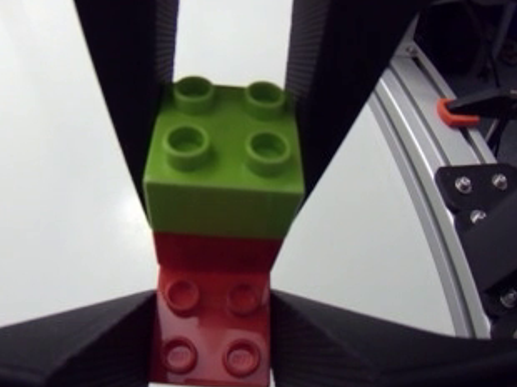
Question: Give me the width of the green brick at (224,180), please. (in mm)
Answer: 30 mm.

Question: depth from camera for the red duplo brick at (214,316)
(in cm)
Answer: 9.9 cm.

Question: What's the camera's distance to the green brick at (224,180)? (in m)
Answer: 0.072 m.

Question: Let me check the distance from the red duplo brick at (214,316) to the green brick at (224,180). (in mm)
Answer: 45 mm.

